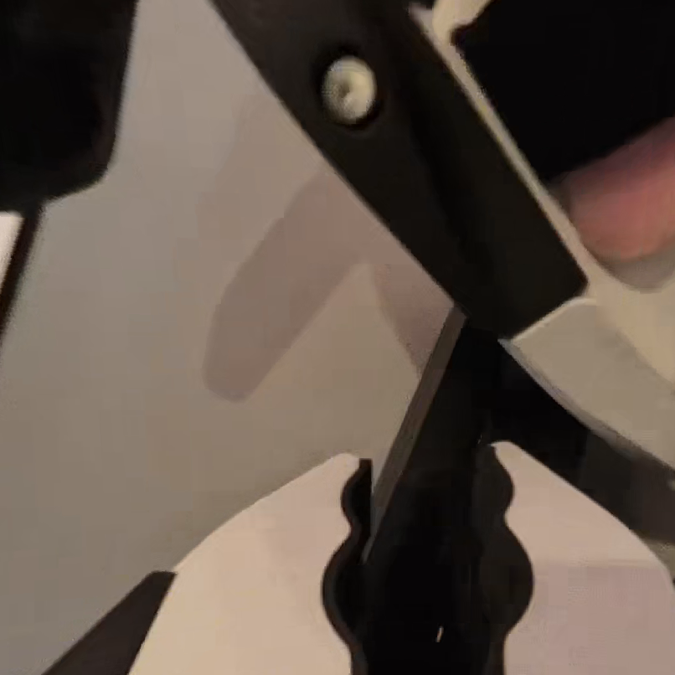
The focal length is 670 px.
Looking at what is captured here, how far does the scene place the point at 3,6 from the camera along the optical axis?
0.451 feet

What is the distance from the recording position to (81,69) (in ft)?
0.520

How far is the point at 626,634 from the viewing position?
0.242ft

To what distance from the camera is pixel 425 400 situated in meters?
0.151

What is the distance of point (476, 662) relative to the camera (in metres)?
0.116

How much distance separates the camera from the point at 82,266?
319 millimetres

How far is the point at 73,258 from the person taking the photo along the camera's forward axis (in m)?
0.324

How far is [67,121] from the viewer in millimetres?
161

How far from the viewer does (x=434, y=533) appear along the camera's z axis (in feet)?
0.420
